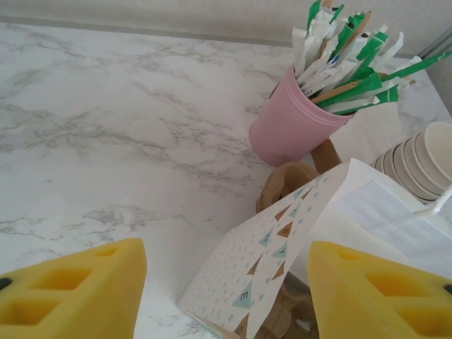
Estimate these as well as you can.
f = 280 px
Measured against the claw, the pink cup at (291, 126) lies right.
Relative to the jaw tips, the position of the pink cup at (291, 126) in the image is higher.
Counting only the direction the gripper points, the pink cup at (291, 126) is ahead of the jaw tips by 29 cm.
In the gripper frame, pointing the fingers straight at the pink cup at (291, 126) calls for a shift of 9 cm right and 6 cm down.
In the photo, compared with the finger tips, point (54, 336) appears lower.
